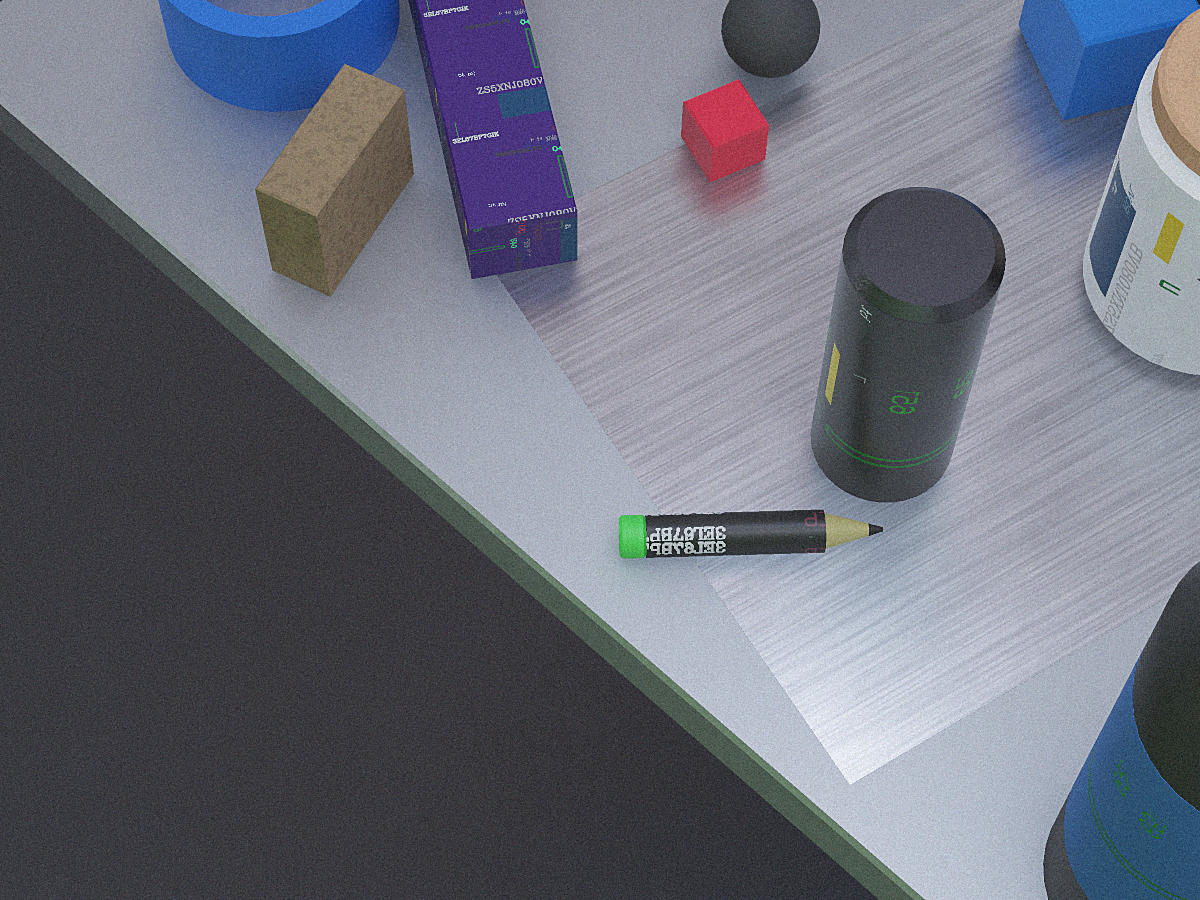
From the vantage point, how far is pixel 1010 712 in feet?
2.749

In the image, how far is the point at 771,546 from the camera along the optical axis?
0.856 meters

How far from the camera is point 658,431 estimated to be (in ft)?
2.922

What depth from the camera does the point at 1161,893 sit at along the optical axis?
0.720 metres

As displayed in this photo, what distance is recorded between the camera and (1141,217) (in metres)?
0.844

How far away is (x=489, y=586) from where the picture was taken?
1846 millimetres

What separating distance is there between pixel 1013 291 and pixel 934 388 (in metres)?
0.136

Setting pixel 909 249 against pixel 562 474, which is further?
pixel 562 474

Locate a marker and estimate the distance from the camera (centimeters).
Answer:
(736, 533), 85.4 centimeters

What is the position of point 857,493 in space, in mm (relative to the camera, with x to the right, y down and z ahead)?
(94, 16, 871)

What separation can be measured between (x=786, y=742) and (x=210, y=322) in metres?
1.209

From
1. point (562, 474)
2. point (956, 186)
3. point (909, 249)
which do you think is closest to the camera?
point (909, 249)

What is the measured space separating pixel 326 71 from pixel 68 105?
10.8cm

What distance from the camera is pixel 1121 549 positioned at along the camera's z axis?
86.8 centimetres

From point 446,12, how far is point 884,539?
0.895ft

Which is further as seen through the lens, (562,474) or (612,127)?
(612,127)

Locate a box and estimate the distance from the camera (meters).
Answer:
(336,179), 0.876 meters

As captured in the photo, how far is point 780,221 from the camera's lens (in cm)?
93.6

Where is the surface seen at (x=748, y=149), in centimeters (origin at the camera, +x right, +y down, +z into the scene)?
(5.9, -11.8, 93.6)
